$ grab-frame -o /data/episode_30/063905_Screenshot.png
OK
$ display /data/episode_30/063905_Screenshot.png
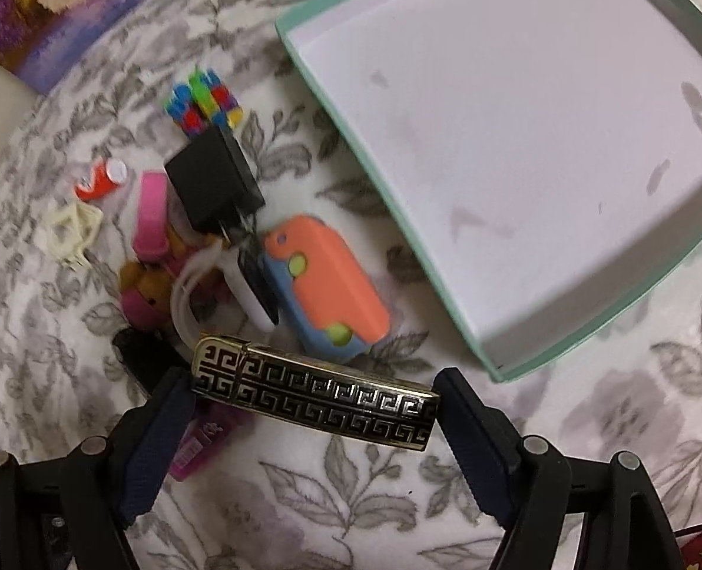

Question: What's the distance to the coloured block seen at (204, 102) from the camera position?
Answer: about 17.3 centimeters

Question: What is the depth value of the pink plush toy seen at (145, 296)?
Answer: about 17.0 centimeters

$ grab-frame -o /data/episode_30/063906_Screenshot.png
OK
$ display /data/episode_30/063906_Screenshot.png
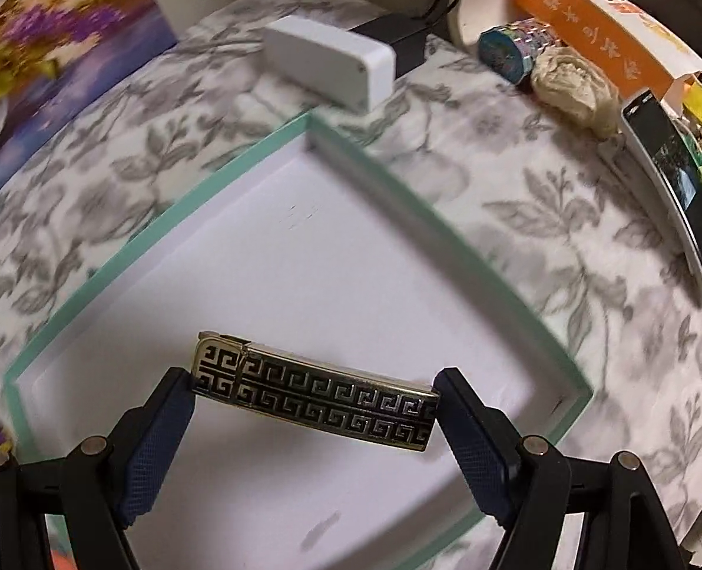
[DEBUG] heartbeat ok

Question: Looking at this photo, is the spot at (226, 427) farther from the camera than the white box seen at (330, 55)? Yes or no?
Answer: no

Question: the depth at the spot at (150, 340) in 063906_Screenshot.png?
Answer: about 19.3 centimeters

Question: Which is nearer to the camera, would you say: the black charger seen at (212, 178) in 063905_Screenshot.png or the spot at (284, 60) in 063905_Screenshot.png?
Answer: the black charger seen at (212, 178) in 063905_Screenshot.png

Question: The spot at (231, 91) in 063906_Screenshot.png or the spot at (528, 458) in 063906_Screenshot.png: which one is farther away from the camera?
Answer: the spot at (231, 91) in 063906_Screenshot.png

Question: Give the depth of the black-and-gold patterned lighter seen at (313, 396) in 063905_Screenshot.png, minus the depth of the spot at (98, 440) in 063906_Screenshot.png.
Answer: 4.4 centimeters

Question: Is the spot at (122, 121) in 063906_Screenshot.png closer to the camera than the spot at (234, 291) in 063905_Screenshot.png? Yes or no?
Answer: no

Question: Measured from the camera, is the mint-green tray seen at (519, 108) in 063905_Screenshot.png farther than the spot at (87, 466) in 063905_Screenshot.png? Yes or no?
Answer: yes

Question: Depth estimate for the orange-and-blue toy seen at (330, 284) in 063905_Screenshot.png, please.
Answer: about 15.6 centimeters

